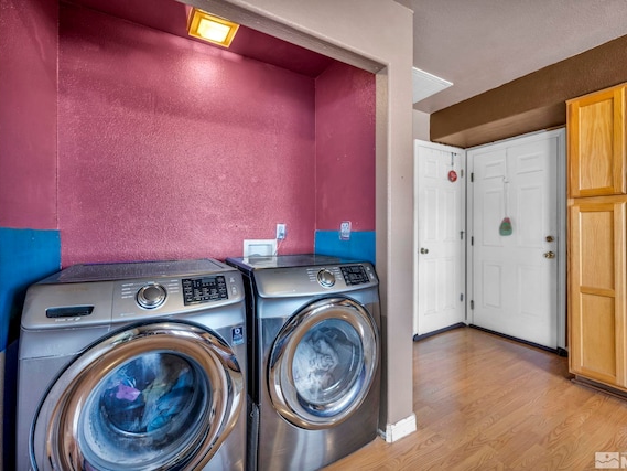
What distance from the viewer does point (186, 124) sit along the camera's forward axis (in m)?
1.80

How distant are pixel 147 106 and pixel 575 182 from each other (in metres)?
2.86

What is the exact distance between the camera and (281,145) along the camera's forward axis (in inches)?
83.5

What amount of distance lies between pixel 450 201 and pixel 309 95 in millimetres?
1996

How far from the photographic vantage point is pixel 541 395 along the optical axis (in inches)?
81.2

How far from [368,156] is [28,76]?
4.99 feet

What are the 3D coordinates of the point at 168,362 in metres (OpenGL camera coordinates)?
(-0.53, -0.46, -1.10)

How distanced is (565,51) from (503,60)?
15.6 inches

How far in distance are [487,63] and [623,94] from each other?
0.85 metres

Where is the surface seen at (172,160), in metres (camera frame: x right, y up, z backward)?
(-0.82, 0.44, -1.76)

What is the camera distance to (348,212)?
1903 millimetres

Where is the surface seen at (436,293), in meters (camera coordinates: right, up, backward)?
(1.31, -0.62, -3.26)

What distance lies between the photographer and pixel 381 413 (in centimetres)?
165

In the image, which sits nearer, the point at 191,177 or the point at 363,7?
the point at 363,7

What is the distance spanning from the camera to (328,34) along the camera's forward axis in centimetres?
137

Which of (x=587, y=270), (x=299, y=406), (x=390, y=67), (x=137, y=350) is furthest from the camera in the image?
(x=587, y=270)

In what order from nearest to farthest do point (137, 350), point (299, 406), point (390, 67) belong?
point (137, 350) → point (299, 406) → point (390, 67)

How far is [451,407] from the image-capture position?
6.31ft

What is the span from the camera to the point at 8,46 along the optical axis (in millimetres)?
989

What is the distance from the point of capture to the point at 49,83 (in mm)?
1382

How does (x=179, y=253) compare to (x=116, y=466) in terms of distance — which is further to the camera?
(x=179, y=253)

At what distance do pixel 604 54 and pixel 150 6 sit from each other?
2883 mm
